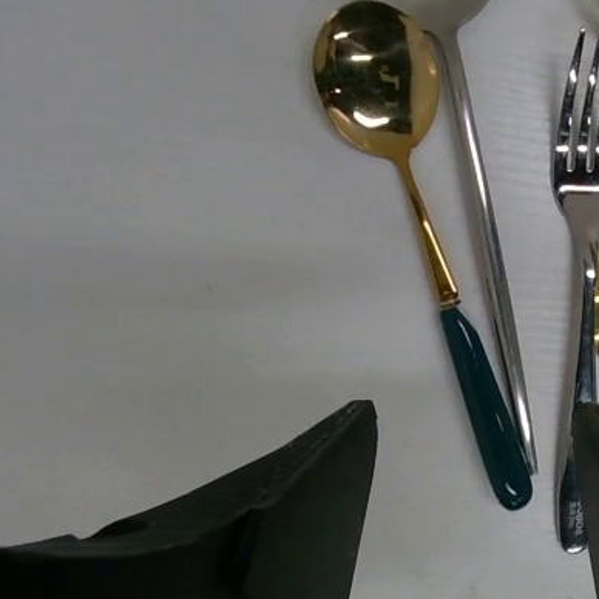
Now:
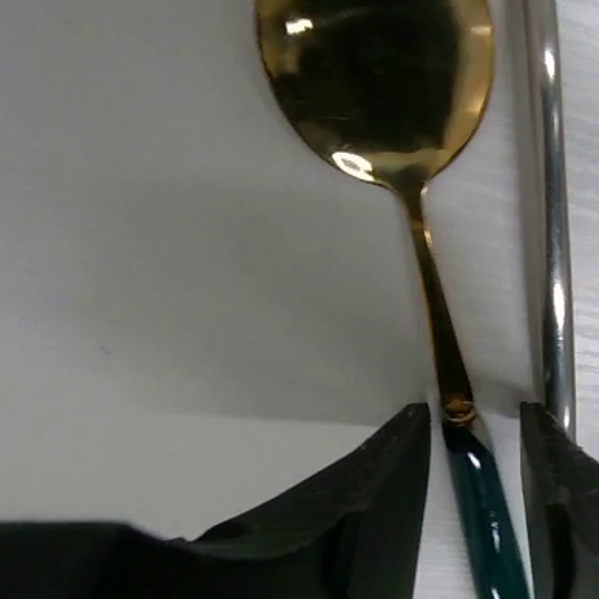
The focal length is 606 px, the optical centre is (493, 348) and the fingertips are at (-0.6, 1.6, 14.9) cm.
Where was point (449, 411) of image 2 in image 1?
[443, 298]
